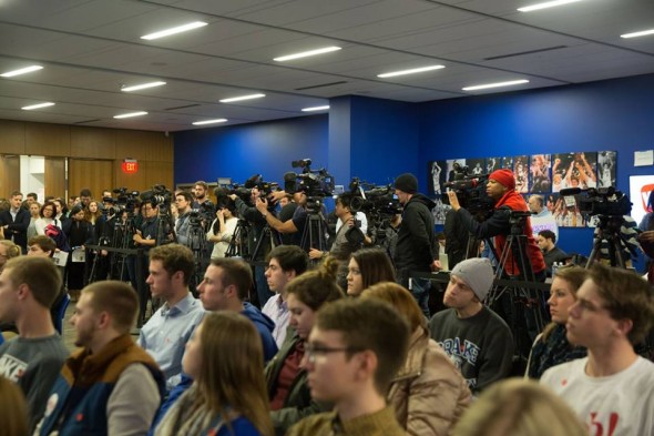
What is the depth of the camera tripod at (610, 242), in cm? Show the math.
Edges: (612, 215), (612, 265)
Physical size ≈ 29.7 cm
Apparent size = 265 - 215 = 50 px
Focal length ≈ 810 px
Depth = focal length * physical size / apparent size = 810 * 29.7 / 50 = 481.1 cm
